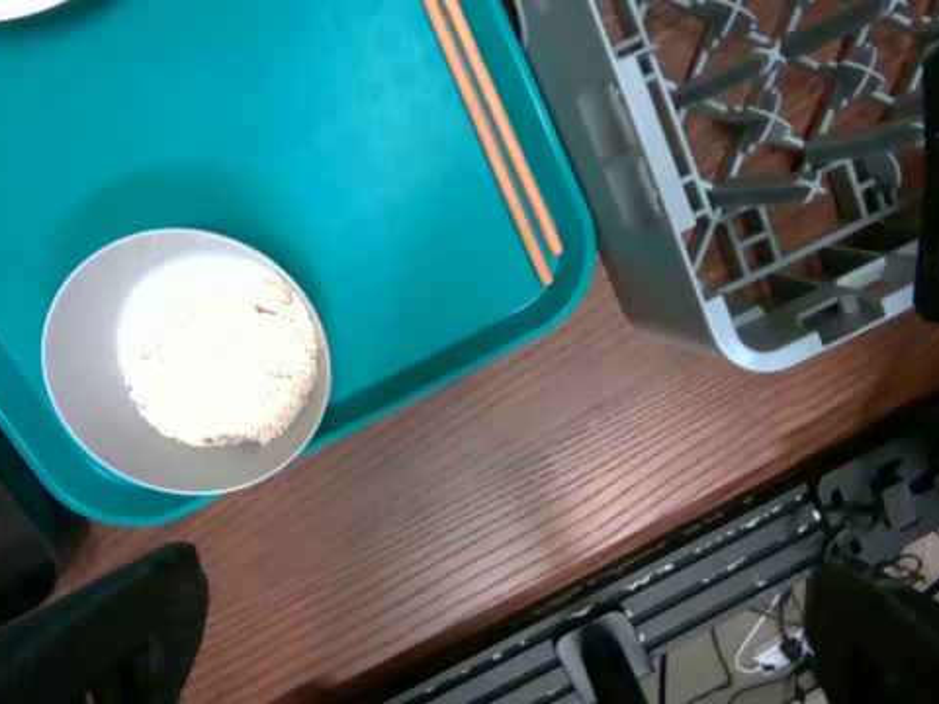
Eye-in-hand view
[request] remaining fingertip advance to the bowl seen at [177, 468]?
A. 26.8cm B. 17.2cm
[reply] B. 17.2cm
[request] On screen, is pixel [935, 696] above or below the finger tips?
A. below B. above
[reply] A. below
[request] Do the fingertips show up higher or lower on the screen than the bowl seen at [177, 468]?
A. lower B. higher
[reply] A. lower
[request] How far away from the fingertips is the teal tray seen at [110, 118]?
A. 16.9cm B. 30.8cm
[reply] B. 30.8cm
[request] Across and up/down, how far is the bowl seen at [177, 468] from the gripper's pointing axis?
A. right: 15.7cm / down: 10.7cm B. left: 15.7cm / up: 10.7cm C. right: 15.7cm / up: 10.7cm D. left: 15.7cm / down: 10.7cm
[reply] D. left: 15.7cm / down: 10.7cm
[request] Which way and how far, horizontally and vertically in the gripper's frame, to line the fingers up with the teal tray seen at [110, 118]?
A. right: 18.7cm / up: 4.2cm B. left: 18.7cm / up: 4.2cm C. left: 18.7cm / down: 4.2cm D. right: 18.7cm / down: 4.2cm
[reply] B. left: 18.7cm / up: 4.2cm
